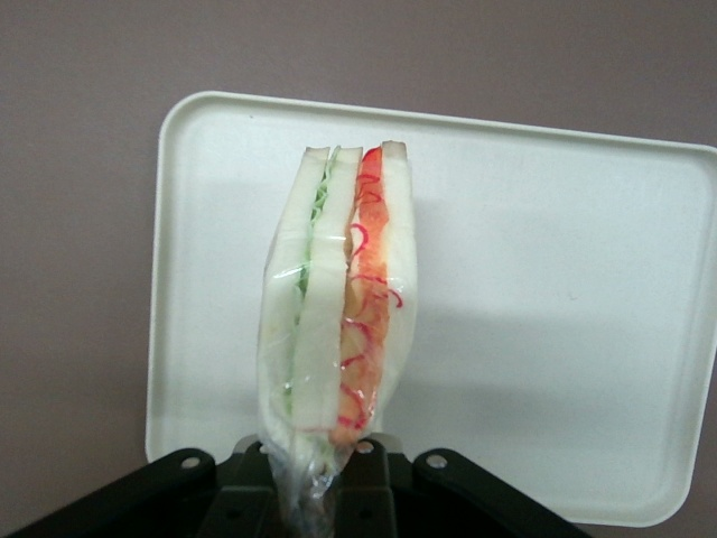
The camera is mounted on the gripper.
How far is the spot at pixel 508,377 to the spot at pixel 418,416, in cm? 6.8 cm
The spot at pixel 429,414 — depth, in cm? 30.3 cm
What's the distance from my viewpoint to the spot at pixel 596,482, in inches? 12.3 in
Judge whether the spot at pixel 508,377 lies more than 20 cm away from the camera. yes
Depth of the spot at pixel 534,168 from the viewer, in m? 0.287 m
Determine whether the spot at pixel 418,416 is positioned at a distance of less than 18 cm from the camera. no
